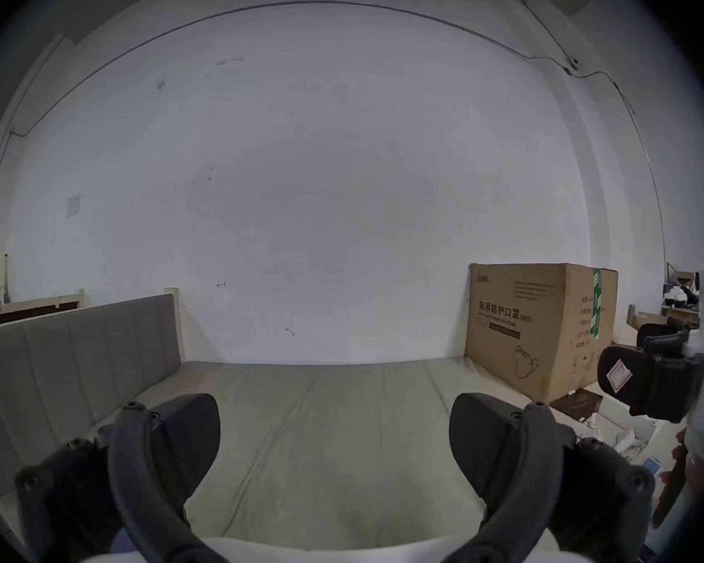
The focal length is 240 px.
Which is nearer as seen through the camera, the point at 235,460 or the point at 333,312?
the point at 235,460

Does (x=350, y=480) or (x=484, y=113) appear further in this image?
(x=484, y=113)

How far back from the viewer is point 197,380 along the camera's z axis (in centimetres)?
77.8

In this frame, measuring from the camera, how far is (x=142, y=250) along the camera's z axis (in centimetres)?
93.7

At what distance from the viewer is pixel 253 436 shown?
50.6cm

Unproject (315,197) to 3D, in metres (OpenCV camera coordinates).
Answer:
(-0.166, -0.392, 1.051)

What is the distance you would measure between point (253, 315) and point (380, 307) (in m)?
0.60

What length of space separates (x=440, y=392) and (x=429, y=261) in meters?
0.62

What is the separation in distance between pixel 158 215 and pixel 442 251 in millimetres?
1515

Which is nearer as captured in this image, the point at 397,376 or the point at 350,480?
the point at 350,480

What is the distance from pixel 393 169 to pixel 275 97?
761mm

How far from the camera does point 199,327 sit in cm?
100.1

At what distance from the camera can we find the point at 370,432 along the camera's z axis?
22.35 inches

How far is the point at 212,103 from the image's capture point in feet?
3.09

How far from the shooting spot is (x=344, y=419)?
63.2 cm

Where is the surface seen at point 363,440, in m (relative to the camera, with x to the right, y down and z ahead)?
(0.038, 0.418, 0.530)

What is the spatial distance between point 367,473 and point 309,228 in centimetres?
95.7

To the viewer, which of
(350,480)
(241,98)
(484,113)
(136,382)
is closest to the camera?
(350,480)

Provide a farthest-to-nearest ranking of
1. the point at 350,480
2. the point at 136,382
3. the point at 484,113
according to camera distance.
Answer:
the point at 484,113, the point at 136,382, the point at 350,480

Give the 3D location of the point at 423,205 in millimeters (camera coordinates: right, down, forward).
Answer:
(361, -382, 1117)

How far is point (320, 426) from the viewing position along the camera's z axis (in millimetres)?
592

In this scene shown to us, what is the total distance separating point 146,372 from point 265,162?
3.568ft

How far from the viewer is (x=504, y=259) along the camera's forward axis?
1.20m
